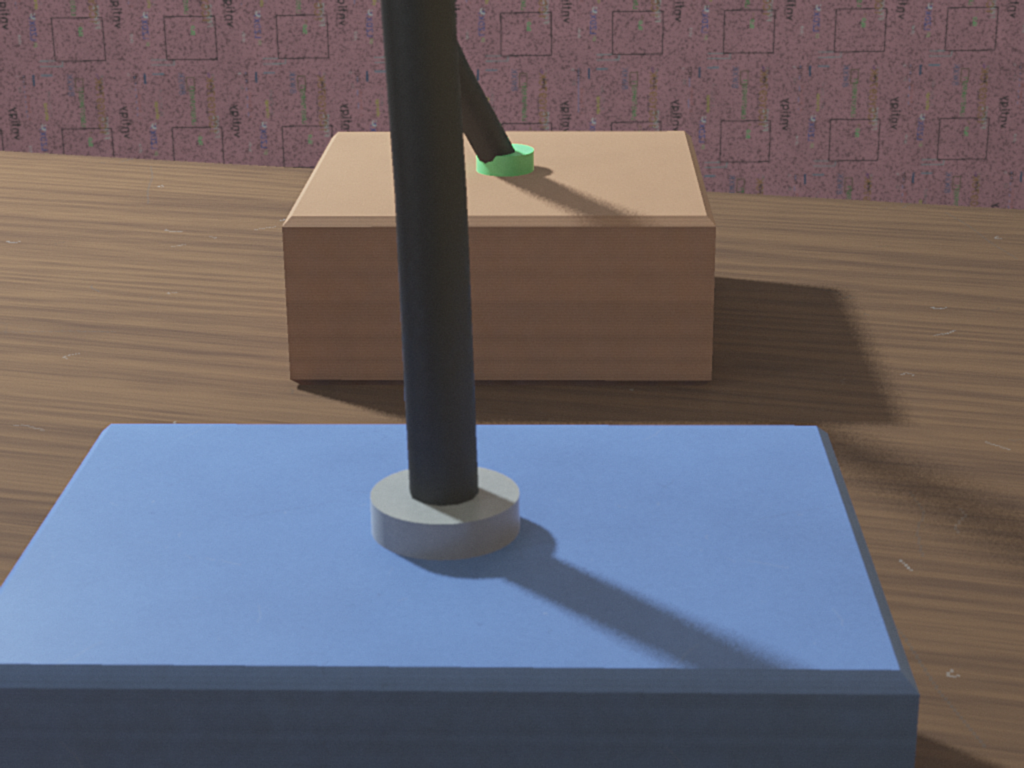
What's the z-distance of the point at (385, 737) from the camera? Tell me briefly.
From the lens, the point at (385, 737) is about 20.6cm away.
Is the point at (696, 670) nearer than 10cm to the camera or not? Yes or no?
No.
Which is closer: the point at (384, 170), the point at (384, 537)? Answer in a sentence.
Of the two, the point at (384, 170) and the point at (384, 537), the one nearest the camera is the point at (384, 537).
